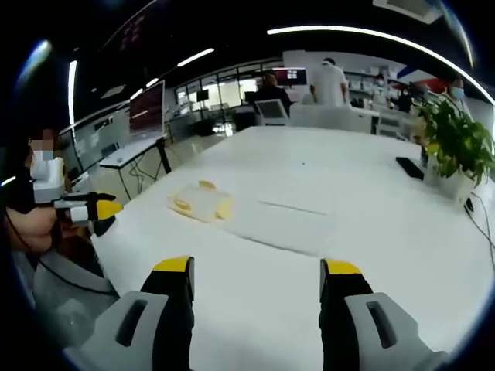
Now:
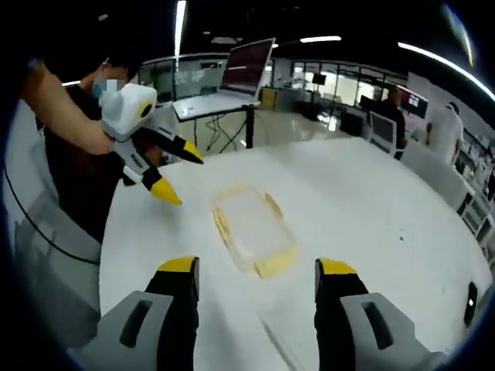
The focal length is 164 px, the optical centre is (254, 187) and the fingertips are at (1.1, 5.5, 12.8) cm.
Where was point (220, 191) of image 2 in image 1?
[169, 196]
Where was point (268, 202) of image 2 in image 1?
[203, 186]
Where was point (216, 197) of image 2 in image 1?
[169, 201]
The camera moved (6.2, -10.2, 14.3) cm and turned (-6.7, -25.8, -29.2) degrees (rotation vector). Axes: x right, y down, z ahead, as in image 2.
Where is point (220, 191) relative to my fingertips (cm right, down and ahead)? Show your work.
Same point in image 1: (169, 196)
Lens distortion: too large to triangulate
Depth ≈ 35.4 cm
Right of the camera ≈ -7.5 cm
Down from the camera ≈ 0.7 cm
From the fingertips = (right, down, depth) - fingertips = (-7.5, 0.7, 35.4) - (1.1, 5.5, 12.8) = (-8.6, -4.8, 22.6) cm
Between the fingers? no
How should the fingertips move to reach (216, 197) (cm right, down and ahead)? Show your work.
Same point in image 1: (169, 201)
Lens distortion: too large to triangulate
Depth ≈ 33.7 cm
Right of the camera = (x - centre x) × depth / focal length = (216 - 254) × 33.7 / 164 = -7.8 cm
Down from the camera = (y - centre y) × depth / focal length = (197 - 187) × 33.7 / 164 = 2.1 cm
From the fingertips = (right, down, depth) - fingertips = (-7.8, 2.1, 33.7) - (1.1, 5.5, 12.8) = (-8.9, -3.4, 20.9) cm
Between the fingers? no
